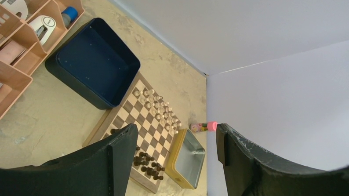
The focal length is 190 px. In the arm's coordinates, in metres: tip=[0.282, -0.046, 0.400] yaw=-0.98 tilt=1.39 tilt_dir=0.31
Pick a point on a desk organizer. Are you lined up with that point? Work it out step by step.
Desk organizer: pixel (13, 81)
Where the gripper would land if lowered vertically: (5, 154)
Error right in the picture ≈ -0.038 m (as if seen from straight overhead; perspective puts the point's pixel right of the landing spot)
Error up in the picture ≈ 0.118 m
Picture right, in the arm's axes = (cos(yaw), sin(yaw)) = (cos(-0.98), sin(-0.98)) = (0.557, -0.830)
Picture up, in the arm's axes = (-sin(yaw), cos(yaw)) = (0.830, 0.557)
Move = error right × picture right + error up × picture up = -0.038 × (0.557, -0.830) + 0.118 × (0.830, 0.557) = (0.077, 0.097) m
Target = tip + move = (0.282, -0.046) + (0.077, 0.097) = (0.359, 0.051) m
Distance to move = √(0.077² + 0.097²) = 0.124 m
Lined up (within 0.02 m)? 0.124 ≥ 0.02, so no
